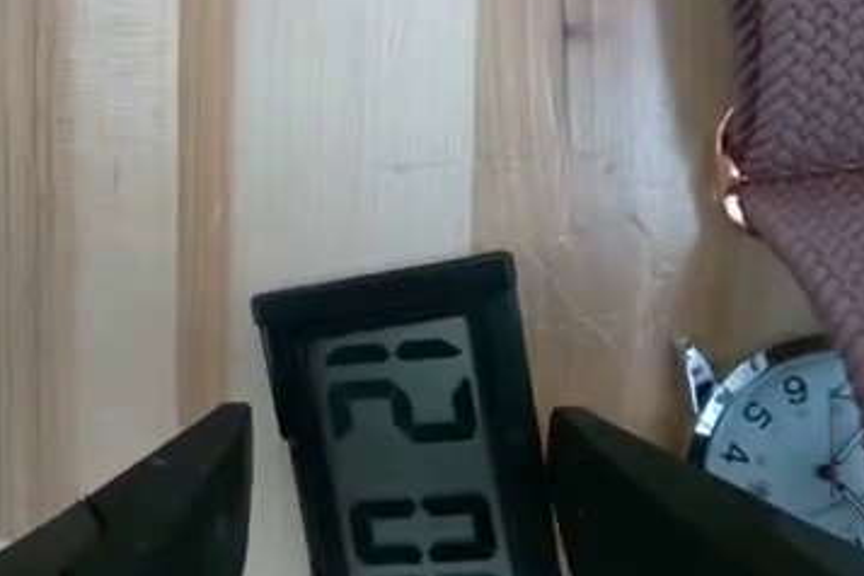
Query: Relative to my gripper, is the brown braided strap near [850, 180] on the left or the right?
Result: Right
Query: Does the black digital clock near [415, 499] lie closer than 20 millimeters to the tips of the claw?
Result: Yes
